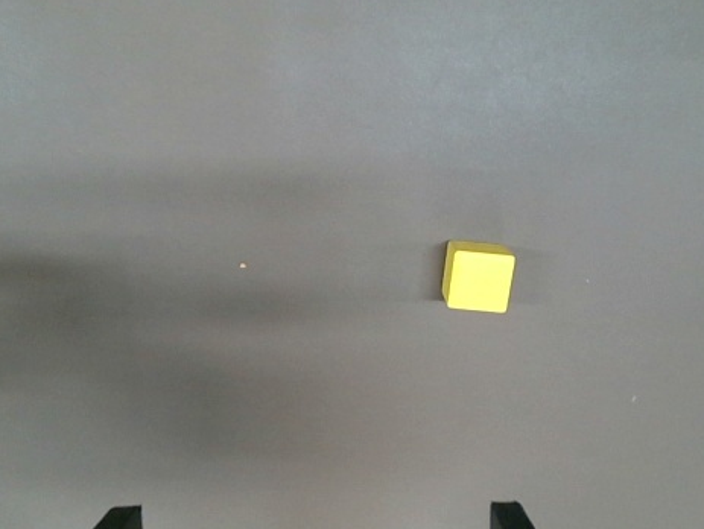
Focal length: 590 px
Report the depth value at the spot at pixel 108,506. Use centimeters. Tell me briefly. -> Maybe 61.0 cm.
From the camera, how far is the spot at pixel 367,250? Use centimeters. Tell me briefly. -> 52.8 cm or so.
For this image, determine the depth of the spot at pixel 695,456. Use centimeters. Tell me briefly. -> About 55.9 cm from the camera.
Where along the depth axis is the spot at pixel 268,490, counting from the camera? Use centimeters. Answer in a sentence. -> It's about 59.3 cm away.
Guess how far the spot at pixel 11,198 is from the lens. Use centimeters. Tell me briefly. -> 53.4 cm or so.
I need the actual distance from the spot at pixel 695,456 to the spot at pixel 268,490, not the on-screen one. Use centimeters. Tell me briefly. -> approx 42.7 cm
